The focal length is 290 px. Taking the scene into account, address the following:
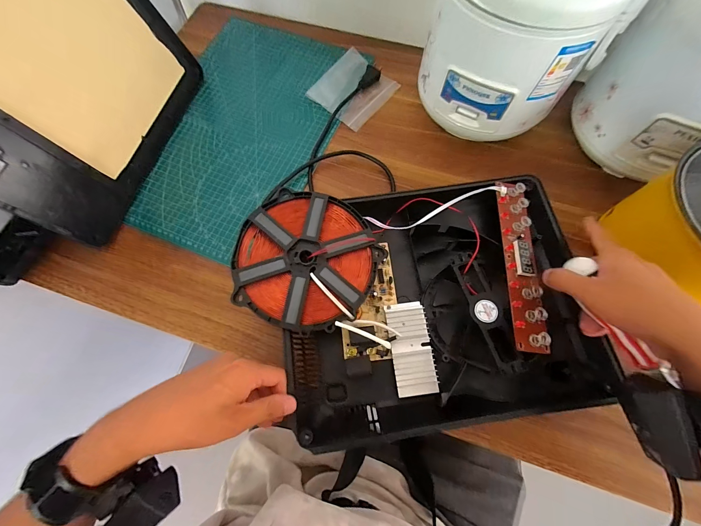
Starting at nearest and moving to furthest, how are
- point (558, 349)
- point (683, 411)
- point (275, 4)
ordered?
1. point (683, 411)
2. point (558, 349)
3. point (275, 4)

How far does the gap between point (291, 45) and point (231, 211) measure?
358mm

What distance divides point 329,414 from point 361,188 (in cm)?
30.7

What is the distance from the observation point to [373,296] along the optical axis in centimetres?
35.9

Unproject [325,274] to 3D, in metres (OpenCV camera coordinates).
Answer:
(-0.027, 0.013, 0.328)

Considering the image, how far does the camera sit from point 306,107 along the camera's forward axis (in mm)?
493

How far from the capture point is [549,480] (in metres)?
0.463

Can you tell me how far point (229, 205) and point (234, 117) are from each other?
16.6cm

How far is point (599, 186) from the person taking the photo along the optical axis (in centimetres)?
44.0

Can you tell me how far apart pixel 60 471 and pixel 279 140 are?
44.0 cm

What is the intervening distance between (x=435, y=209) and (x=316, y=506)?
34.6cm

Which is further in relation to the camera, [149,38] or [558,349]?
[149,38]

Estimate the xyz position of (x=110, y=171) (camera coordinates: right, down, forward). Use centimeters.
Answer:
(-32.7, -12.5, 40.2)

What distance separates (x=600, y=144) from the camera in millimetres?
414

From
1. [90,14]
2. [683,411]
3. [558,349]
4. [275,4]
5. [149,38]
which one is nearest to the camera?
[683,411]

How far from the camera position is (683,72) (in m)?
0.319

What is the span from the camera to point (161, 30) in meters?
0.446

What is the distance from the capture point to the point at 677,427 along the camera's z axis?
211 mm

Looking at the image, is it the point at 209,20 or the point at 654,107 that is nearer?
the point at 654,107

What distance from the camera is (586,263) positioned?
28.4 centimetres

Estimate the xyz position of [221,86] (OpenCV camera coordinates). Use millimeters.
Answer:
(-222, -303, 508)

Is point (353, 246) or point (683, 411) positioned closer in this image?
point (683, 411)

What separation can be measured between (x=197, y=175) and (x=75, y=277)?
0.700 ft
